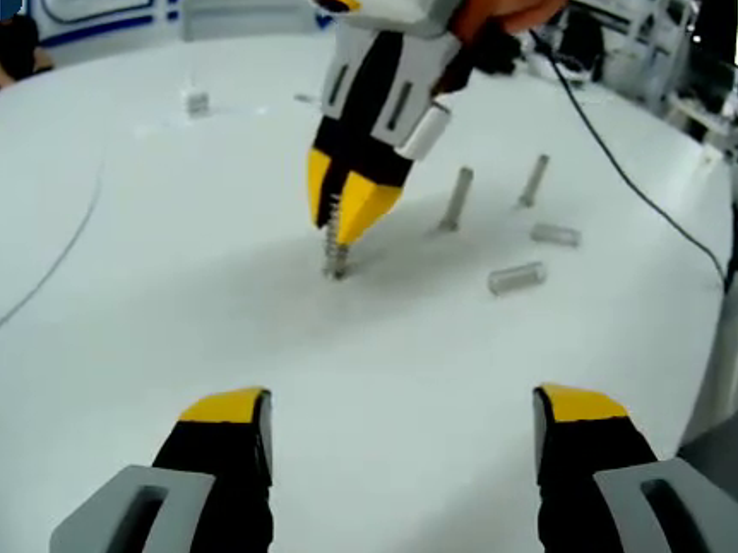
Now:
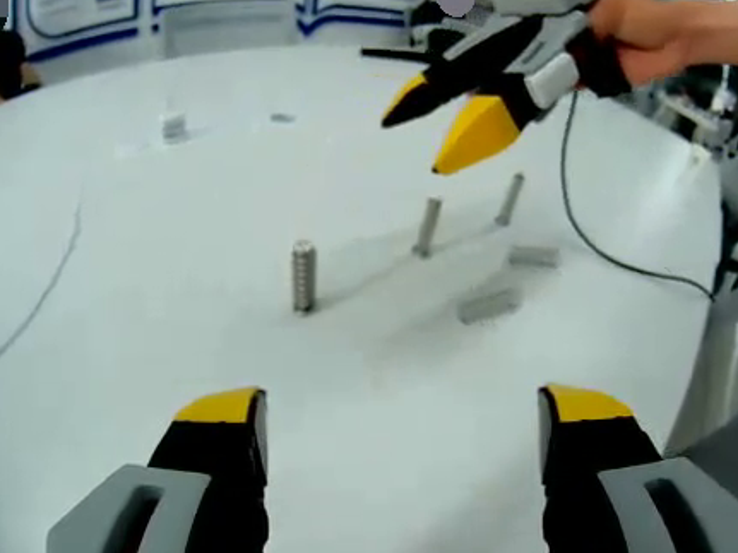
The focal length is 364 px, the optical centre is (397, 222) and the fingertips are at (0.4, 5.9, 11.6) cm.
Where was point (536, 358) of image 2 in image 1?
[562, 335]
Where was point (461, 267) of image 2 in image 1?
[489, 242]
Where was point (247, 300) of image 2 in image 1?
[265, 274]
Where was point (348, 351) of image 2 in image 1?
[367, 327]
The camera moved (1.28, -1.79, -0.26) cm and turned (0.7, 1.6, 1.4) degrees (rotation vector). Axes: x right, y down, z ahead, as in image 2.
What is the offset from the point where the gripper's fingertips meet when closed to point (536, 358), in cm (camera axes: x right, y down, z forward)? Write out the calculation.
Match in image 1: (562, 335)
Lens distortion: too large to triangulate
Depth by eye ≈ 24.3 cm
Right of the camera ≈ 10.4 cm
Down from the camera ≈ 10.1 cm
From the fingertips = (right, down, depth) - fingertips = (10.4, 10.1, 24.3) - (0.4, 5.9, 11.6) = (10.0, 4.2, 12.7) cm
Is that point where the fingertips would close? no
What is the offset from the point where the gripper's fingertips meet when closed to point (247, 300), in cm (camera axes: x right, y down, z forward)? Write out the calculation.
Match in image 1: (265, 274)
Lens distortion: too large to triangulate
Depth by eye ≈ 24.3 cm
Right of the camera ≈ -10.8 cm
Down from the camera ≈ 5.7 cm
From the fingertips = (right, down, depth) - fingertips = (-10.8, 5.7, 24.3) - (0.4, 5.9, 11.6) = (-11.2, -0.2, 12.7) cm
Is that point where the fingertips would close? no
